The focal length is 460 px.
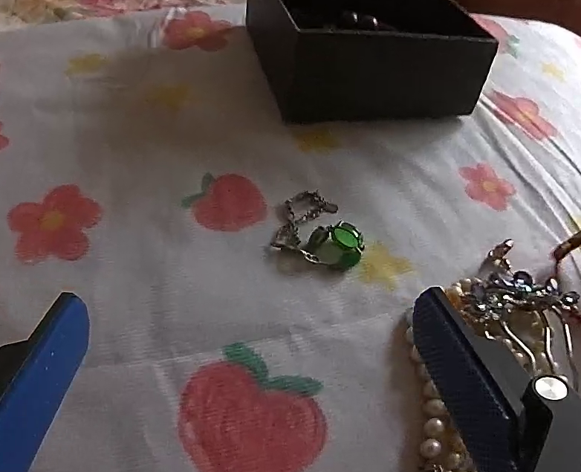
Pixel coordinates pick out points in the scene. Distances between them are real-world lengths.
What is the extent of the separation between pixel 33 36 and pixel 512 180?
0.340 metres

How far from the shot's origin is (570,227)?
22.6 cm

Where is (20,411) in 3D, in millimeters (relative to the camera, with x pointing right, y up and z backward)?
(-49, -35, -71)

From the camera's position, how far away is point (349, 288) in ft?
0.606

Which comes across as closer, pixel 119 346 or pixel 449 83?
pixel 119 346

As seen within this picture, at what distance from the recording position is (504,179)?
0.242 meters

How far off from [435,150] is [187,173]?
0.454 feet

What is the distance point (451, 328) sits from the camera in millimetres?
97

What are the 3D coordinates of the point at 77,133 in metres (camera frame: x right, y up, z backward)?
(-0.112, 0.052, -0.218)

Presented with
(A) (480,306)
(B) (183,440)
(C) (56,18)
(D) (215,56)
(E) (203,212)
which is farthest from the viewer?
(C) (56,18)

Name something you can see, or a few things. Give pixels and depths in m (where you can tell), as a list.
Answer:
- floral bedspread (119, 128): 0.225 m
- green-stone chain (320, 240)
- black box (365, 39): 0.210 m

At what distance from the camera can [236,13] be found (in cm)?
32.2

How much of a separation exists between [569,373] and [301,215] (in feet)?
0.471

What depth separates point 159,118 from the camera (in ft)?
0.768

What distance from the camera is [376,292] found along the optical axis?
0.607 ft

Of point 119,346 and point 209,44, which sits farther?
point 209,44

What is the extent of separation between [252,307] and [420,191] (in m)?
0.108

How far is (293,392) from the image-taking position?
0.154 metres
